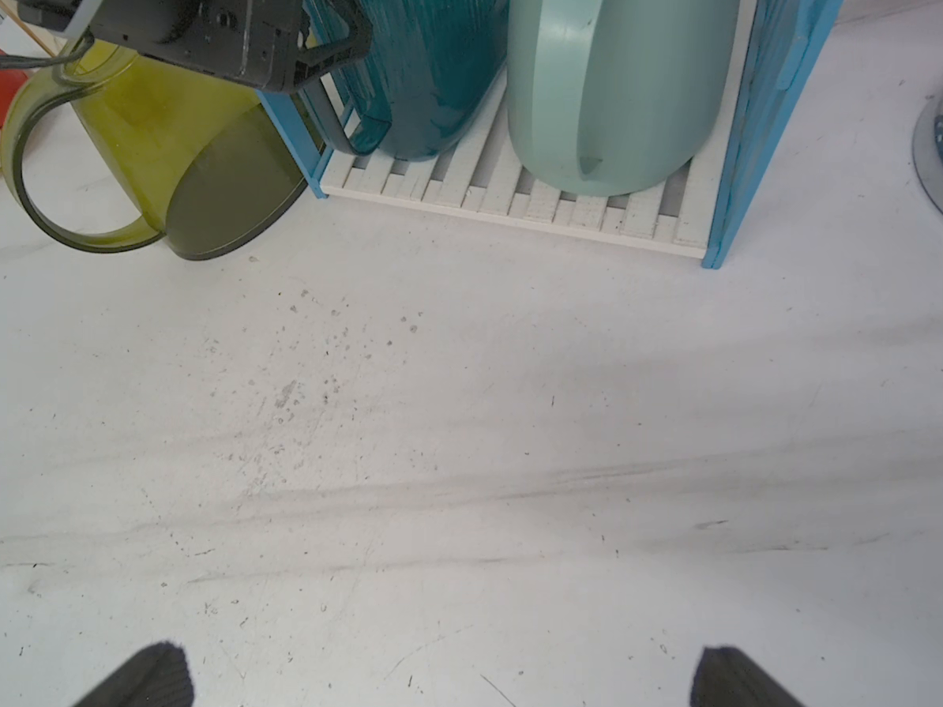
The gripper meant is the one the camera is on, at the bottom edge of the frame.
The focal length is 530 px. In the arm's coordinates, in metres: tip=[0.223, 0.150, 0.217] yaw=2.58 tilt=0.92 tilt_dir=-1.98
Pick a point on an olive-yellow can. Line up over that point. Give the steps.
Olive-yellow can: at (163, 135)
Where the gripper would land: (527, 652)
Gap right in the image ≈ -0.228 m
Gap up in the image ≈ 0.298 m
Image right, in the arm's axes = (cos(yaw), sin(yaw)) = (cos(2.58), sin(2.58)) = (-0.846, 0.533)
Image up, in the arm's axes = (-sin(yaw), cos(yaw)) = (-0.533, -0.846)
Move = gap right × image right + gap up × image up = -0.228 × (-0.846, 0.533) + 0.298 × (-0.533, -0.846) = (0.034, -0.374) m
Goal = tip + move = (0.223, 0.150) + (0.034, -0.374) = (0.257, -0.224) m
Length of the move = √(0.034² + (-0.374)²) = 0.376 m
Already lined up (within 0.02 m)? 0.376 ≥ 0.02, so no
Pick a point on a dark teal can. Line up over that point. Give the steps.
Dark teal can: at (425, 20)
Where the gripper would land: (527, 652)
Gap right in the image ≈ -0.033 m
Gap up in the image ≈ 0.306 m
Image right, in the arm's axes = (cos(yaw), sin(yaw)) = (cos(2.58), sin(2.58)) = (-0.846, 0.533)
Image up, in the arm's axes = (-sin(yaw), cos(yaw)) = (-0.533, -0.846)
Move = gap right × image right + gap up × image up = -0.033 × (-0.846, 0.533) + 0.306 × (-0.533, -0.846) = (-0.135, -0.276) m
Goal = tip + move = (0.223, 0.150) + (-0.135, -0.276) = (0.088, -0.126) m
Length of the move = √((-0.135)² + (-0.276)²) = 0.307 m
Already lined up (within 0.02 m)? 0.307 ≥ 0.02, so no
